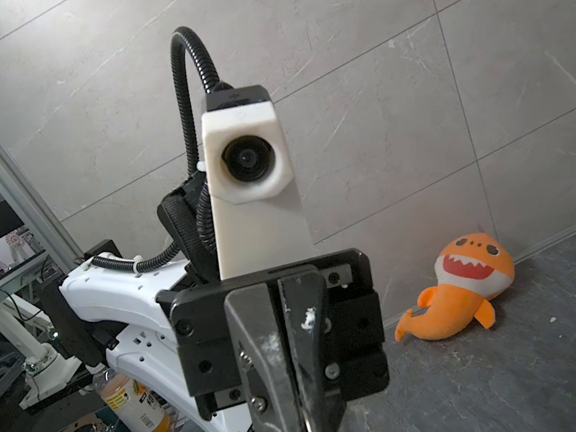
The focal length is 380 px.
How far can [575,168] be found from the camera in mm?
713

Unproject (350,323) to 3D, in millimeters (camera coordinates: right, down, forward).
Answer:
(32, 52, 188)

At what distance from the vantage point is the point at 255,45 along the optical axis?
0.632 metres

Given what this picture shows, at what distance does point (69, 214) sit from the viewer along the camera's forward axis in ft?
2.270

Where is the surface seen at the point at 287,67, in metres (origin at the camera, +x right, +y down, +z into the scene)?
(0.001, -0.230, 0.643)

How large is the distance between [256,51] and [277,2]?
75 millimetres

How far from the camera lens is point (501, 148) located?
697 millimetres

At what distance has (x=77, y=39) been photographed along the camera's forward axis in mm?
618

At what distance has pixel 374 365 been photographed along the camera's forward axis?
18.5 cm

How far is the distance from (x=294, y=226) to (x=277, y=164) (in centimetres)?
3.5

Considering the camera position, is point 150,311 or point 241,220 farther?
point 150,311

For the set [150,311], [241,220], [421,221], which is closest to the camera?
[241,220]

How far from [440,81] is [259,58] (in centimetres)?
31.6

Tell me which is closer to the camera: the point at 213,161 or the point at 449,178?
the point at 213,161

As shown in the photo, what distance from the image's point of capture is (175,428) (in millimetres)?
744

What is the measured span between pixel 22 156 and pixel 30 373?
2.647 feet

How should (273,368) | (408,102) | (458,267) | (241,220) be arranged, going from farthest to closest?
(408,102) → (458,267) → (241,220) → (273,368)

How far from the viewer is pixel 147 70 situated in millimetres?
635

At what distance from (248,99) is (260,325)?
9.1cm

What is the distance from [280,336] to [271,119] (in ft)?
0.261

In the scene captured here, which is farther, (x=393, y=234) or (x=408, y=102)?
(x=393, y=234)

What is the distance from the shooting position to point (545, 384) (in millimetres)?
452

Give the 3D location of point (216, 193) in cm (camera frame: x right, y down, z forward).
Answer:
(-2.9, -0.8, 16.0)
